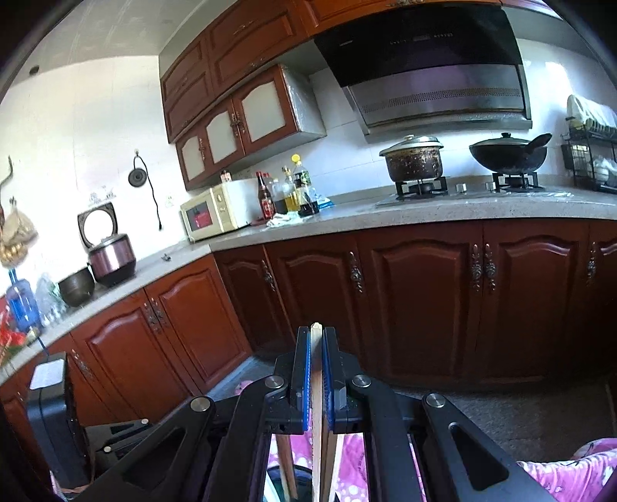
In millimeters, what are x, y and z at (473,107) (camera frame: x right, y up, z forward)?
(731, 749, 678)

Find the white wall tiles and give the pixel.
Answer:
(96, 127)

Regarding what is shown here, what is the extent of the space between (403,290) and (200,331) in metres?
0.974

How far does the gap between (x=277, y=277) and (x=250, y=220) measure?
1.839ft

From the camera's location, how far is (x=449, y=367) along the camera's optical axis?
74.5cm

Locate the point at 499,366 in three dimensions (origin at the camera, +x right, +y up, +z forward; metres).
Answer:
(0.694, -0.338, 0.622)

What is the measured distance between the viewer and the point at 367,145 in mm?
1091

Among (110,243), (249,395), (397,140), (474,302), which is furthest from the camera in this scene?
(397,140)

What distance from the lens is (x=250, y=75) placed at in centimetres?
87.5

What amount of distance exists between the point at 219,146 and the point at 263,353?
1.278 meters

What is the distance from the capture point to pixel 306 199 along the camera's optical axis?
1.061 m

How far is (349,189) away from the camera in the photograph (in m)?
1.248

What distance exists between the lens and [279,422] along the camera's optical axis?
0.064 m

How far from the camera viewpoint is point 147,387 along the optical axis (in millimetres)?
824

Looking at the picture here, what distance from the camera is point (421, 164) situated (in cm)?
68.5

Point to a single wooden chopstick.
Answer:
(316, 370)

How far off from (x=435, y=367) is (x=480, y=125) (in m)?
1.093

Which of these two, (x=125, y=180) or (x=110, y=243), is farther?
(x=125, y=180)

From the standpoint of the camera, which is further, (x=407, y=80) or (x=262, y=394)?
(x=407, y=80)
